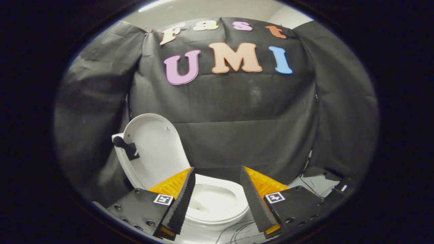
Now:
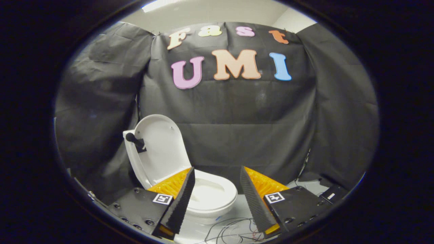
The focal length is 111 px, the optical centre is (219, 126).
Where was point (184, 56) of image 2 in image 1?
[179, 50]
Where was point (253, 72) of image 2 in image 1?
[254, 64]
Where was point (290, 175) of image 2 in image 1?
[296, 170]
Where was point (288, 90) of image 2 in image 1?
[290, 83]
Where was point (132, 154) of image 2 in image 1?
[124, 162]
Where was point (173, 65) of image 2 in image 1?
[166, 61]
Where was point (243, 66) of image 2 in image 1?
[243, 59]
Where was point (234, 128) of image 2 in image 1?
[236, 125]
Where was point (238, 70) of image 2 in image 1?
[238, 63]
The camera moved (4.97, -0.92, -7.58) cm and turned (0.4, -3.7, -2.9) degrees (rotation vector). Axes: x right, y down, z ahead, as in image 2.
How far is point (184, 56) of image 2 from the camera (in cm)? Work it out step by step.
Match in image 1: (179, 50)
Lens distortion: too large to triangulate
Depth ≈ 71.6 cm
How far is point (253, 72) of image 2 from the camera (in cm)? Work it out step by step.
Match in image 1: (254, 64)
Lens distortion: too large to triangulate
Depth ≈ 66.1 cm
